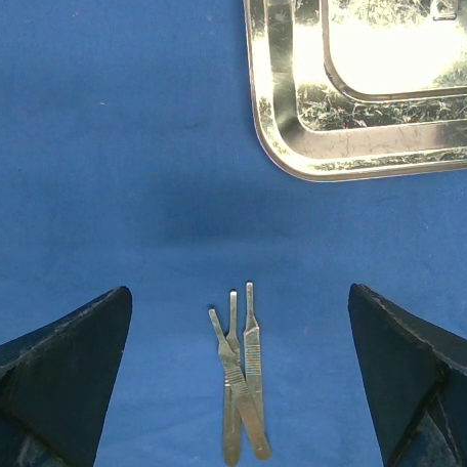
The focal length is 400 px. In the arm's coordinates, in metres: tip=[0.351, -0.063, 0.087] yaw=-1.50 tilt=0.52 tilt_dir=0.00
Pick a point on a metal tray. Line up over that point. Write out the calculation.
Metal tray: pixel (386, 75)
Spot straight below the gripper: (240, 231)
Gap right in the image ≈ 0.070 m
Gap up in the image ≈ 0.078 m
Image right, in the arm's axes = (cos(yaw), sin(yaw)) = (cos(-1.50), sin(-1.50)) = (0.071, -0.997)
Image up, in the arm's axes = (-sin(yaw), cos(yaw)) = (0.997, 0.071)
Move = gap right × image right + gap up × image up = 0.070 × (0.071, -0.997) + 0.078 × (0.997, 0.071) = (0.083, -0.064) m
Goal = tip + move = (0.351, -0.063) + (0.083, -0.064) = (0.434, -0.127) m
Distance to move = √(0.083² + (-0.064)²) = 0.105 m
Lined up to begin with (within 0.02 m)? 0.105 ≥ 0.02, so no
